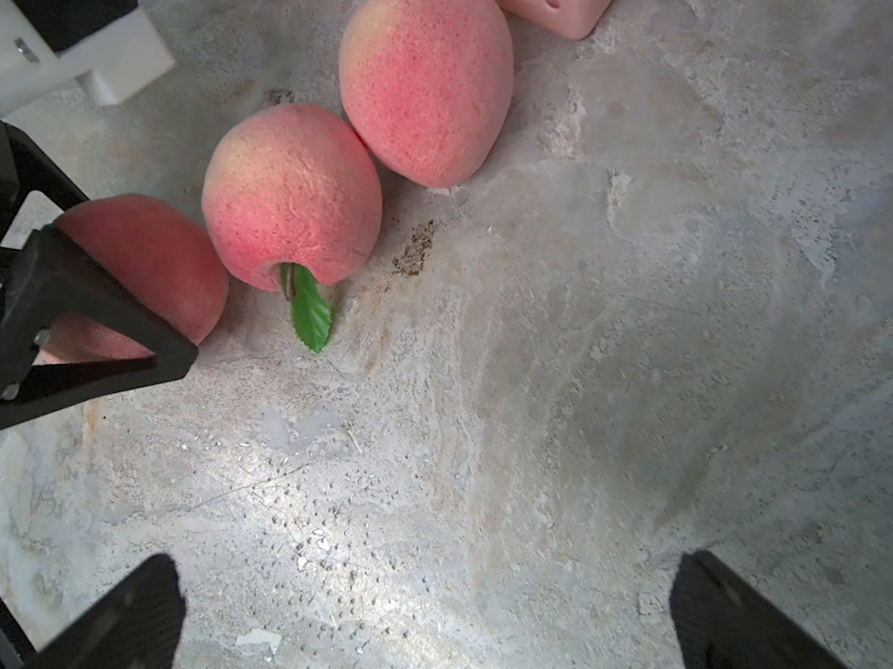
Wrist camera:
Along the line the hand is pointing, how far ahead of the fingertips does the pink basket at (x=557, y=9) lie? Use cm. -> 19.1 centimeters.
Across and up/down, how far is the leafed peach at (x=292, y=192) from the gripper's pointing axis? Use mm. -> 47 millimeters left; 35 millimeters up.
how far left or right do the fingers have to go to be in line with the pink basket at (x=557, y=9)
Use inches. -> 2.4 inches right.
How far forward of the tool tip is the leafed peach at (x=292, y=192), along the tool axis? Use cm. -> 12.2 centimeters.
